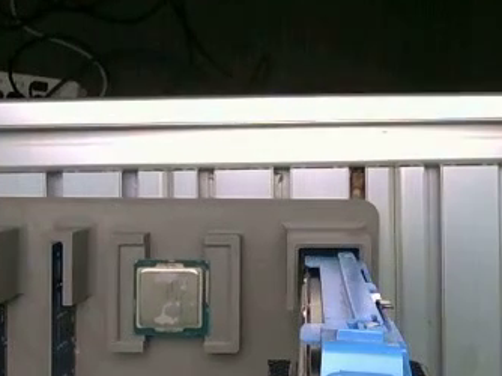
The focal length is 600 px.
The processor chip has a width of 3.4 cm.
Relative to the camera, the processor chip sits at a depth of 29.2 cm.
